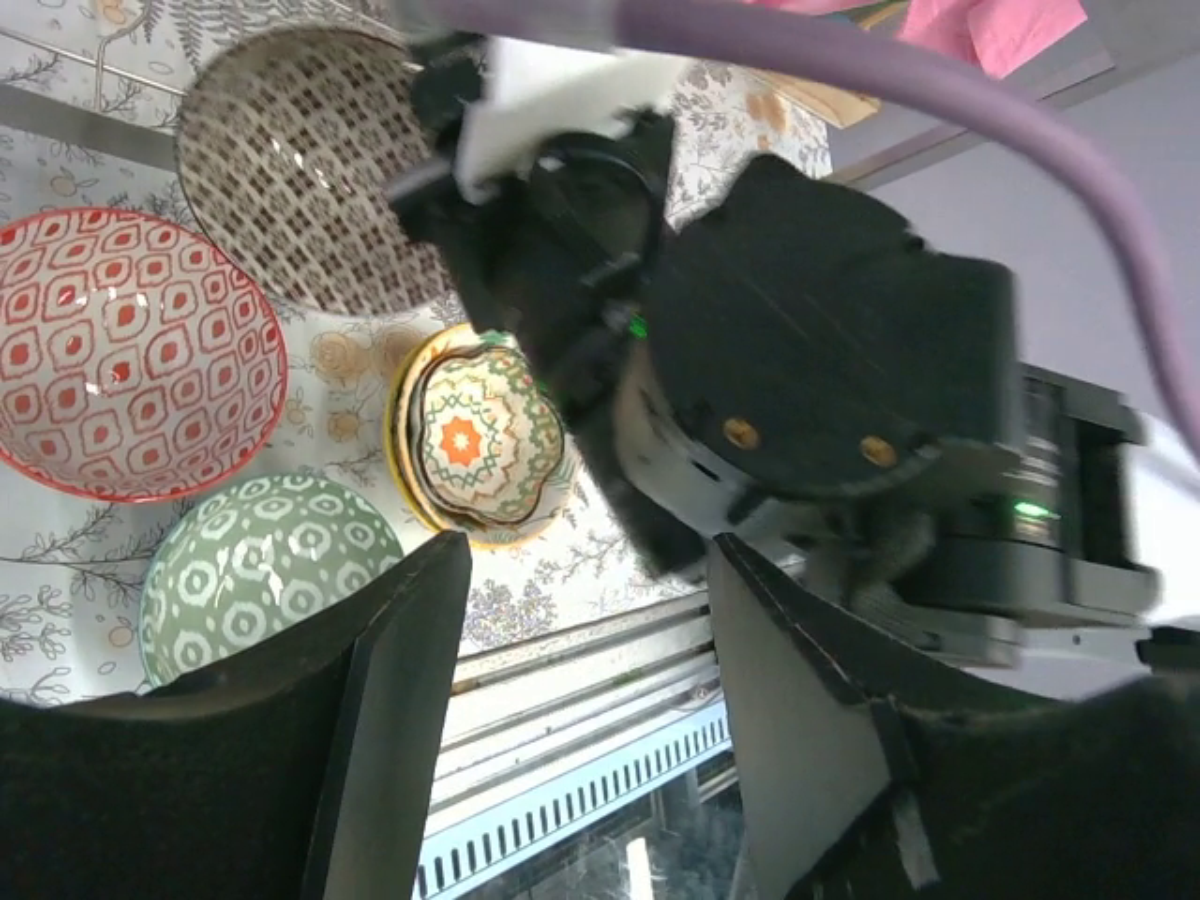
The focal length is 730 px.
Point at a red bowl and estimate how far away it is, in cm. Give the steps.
Position in the image: (143, 357)
Endpoints: (143, 214), (143, 499)
Size in pixels = 499 − 214 = 285 px
Physical size ≈ 11.6 cm
Depth = focal length × physical size / size in pixels = 730 × 11.6 / 285 = 29.7 cm
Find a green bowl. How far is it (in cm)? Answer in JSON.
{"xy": [276, 548], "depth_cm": 35.1}
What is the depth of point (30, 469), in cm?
25.6
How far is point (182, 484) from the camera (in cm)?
29.2
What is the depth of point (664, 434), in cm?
13.3
